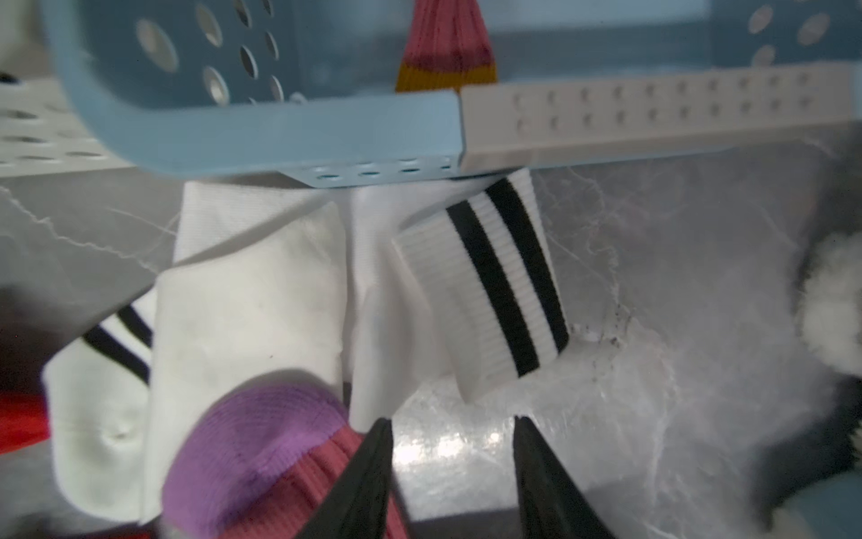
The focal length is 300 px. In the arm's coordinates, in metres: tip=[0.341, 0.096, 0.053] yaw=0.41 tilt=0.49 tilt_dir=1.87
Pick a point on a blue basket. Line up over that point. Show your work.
Blue basket: pixel (151, 60)
Spot straight below the gripper: (440, 383)
Offset right in the image: about -0.062 m
Offset up in the image: about 0.086 m
Image right, in the arm's axes = (cos(yaw), sin(yaw)) = (cos(0.41), sin(0.41)) = (0.917, 0.399)
Image up, in the arm's axes = (-sin(yaw), cos(yaw)) = (-0.399, 0.917)
Move = offset right * image right + offset up * image up = -0.062 * (0.917, 0.399) + 0.086 * (-0.399, 0.917) = (-0.091, 0.054) m
Goal = tip + move = (0.341, 0.096) + (-0.091, 0.054) = (0.250, 0.150) m
Length of the move = sqrt((-0.091)^2 + 0.054^2) = 0.106 m
Lined up before moving (within 0.02 m)? 0.106 >= 0.02, so no
